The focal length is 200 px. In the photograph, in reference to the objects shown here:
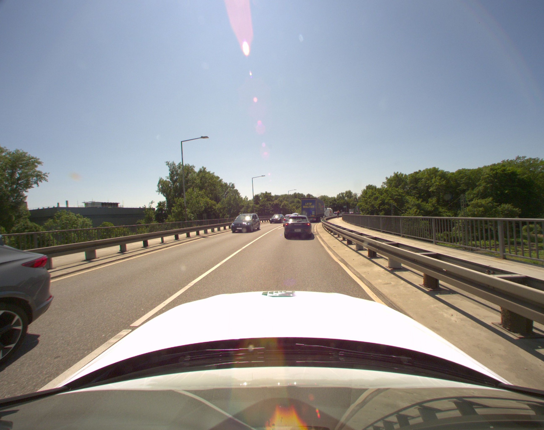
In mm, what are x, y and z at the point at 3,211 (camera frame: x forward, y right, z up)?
(60167, -80562, 654)

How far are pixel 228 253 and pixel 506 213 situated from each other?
7476 centimetres

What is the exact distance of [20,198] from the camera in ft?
234

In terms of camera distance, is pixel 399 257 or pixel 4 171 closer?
pixel 399 257

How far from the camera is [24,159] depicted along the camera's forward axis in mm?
67757

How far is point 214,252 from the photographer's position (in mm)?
8493

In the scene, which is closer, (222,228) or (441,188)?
(222,228)

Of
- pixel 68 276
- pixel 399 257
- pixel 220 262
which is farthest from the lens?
pixel 220 262

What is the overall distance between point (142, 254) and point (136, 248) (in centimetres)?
157

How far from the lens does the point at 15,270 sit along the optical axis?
2.31 m

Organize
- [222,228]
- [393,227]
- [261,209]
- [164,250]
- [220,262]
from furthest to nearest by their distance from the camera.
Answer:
[261,209] > [222,228] > [393,227] > [164,250] > [220,262]

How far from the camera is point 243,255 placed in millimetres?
7658

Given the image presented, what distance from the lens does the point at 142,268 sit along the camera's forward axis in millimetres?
6094

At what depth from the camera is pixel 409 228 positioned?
9064 millimetres

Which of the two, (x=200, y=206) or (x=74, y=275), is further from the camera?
(x=200, y=206)

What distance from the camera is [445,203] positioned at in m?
74.3

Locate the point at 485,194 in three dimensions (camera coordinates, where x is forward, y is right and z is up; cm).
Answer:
(6248, 6442, 598)

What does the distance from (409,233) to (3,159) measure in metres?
101

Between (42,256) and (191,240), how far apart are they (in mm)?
10222

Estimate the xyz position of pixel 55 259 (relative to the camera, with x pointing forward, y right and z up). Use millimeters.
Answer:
(2750, -2970, -605)

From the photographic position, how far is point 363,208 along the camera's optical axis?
72.6 m

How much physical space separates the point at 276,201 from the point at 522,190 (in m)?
70.9

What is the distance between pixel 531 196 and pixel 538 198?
1.46m
